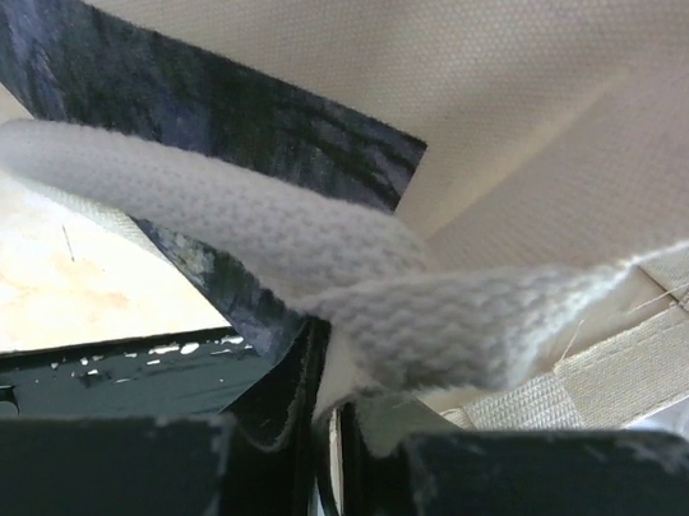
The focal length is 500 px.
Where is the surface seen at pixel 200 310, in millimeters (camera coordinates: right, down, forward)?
(-90, 33, 310)

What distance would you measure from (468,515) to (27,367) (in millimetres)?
284

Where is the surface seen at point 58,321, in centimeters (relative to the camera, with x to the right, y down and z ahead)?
(-15.0, 3.3, 25.3)

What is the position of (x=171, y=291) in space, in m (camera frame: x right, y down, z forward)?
(-0.102, 0.020, 0.291)

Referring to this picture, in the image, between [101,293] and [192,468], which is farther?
[101,293]

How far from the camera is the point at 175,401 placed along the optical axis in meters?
0.323

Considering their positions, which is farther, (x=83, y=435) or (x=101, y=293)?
(x=101, y=293)

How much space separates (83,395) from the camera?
27.8 cm

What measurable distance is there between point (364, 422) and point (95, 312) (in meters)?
0.231

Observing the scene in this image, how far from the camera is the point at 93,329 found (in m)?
0.268

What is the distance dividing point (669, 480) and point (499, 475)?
11 mm

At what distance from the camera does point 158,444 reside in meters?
0.032

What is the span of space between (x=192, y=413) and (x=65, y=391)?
90mm

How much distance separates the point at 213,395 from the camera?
34.4 cm

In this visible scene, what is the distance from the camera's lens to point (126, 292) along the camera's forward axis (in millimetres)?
272

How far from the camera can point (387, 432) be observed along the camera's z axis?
0.073m

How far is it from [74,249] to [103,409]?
0.351ft

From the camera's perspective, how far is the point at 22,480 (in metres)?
0.030

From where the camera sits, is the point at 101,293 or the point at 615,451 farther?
the point at 101,293

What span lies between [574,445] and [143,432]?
0.029 meters

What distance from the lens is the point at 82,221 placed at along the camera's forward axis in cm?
24.1
